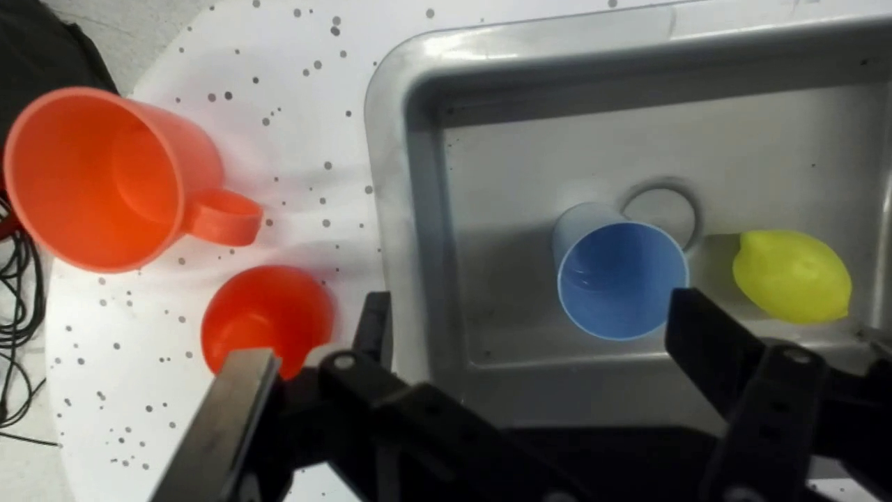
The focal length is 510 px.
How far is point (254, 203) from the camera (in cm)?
19.4
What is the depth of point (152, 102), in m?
0.197
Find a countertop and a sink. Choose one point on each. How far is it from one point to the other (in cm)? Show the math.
Countertop: pixel (299, 137), depth ≈ 19.6 cm
Sink: pixel (391, 202), depth ≈ 19.5 cm
Difference across the image ≈ 4.3 cm
Depth difference = 19.6 − 19.5 = 0.1 cm
Total distance = √(difference across the image² + depth difference²) = √(4.3² + 0.1²) = 4.3 cm
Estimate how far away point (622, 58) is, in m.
0.187
